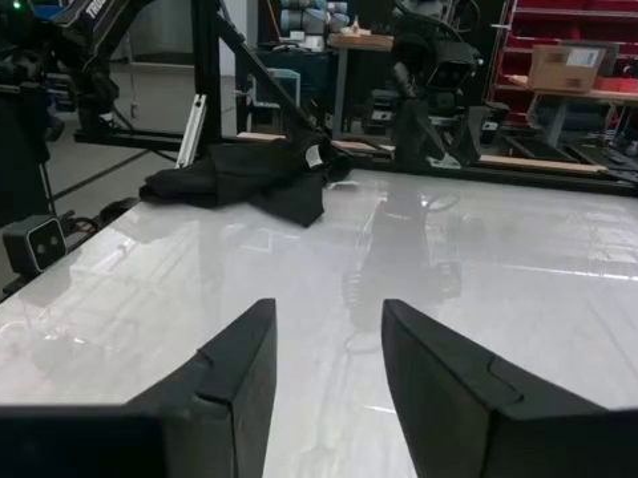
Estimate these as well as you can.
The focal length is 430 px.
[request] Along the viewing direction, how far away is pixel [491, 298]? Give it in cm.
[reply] 44.8 cm.
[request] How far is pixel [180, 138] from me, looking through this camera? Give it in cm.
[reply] 79.8 cm.
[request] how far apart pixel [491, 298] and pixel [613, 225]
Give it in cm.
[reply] 31.8 cm.
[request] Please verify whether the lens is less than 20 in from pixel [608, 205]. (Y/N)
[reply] N.
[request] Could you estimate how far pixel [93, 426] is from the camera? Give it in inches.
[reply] 1.4 in.
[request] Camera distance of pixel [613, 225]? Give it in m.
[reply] 0.637 m.
